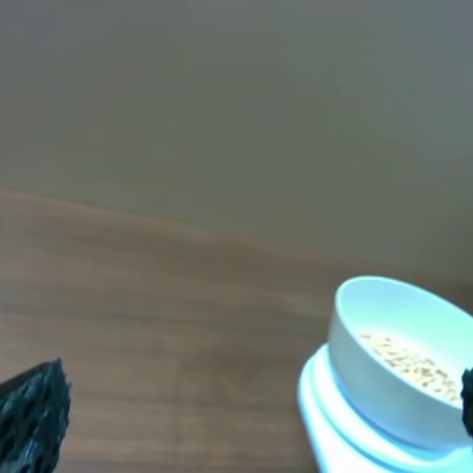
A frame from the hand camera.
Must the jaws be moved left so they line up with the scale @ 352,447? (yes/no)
No.
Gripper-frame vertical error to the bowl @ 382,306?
Down by 17.5 centimetres.
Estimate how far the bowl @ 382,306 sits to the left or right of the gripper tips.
Right by 10.4 centimetres.
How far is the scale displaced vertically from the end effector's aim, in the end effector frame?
Down by 20.9 centimetres.
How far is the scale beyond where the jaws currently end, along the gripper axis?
~14.6 centimetres.
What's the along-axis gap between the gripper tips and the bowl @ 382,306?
~27.9 centimetres.
